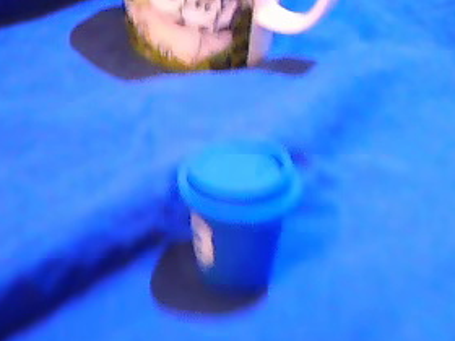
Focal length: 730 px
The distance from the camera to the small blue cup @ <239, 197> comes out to 0.205 m.
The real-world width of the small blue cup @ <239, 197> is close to 0.031 m.
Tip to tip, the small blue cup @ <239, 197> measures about 0.047 m.
